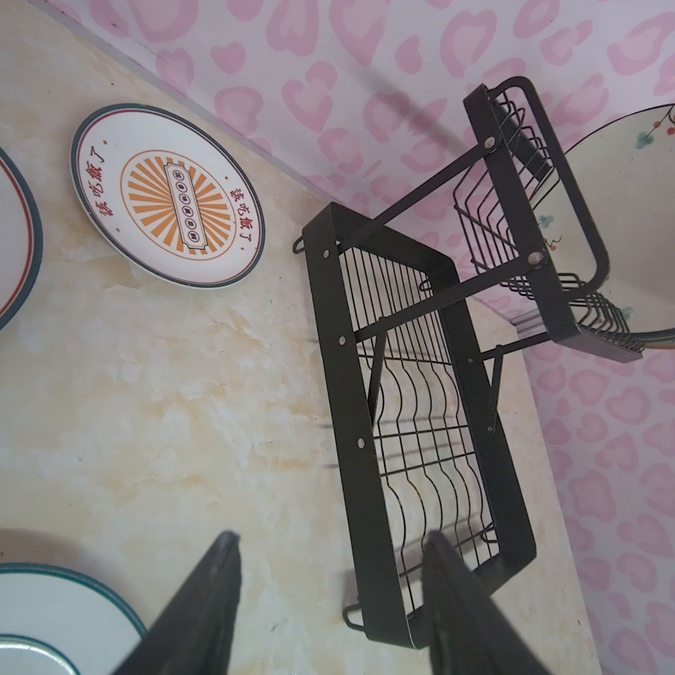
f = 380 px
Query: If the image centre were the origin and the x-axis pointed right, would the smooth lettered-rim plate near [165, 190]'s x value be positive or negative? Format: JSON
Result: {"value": "negative"}
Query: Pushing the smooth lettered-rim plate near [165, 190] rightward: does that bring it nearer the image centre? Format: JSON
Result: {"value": "yes"}
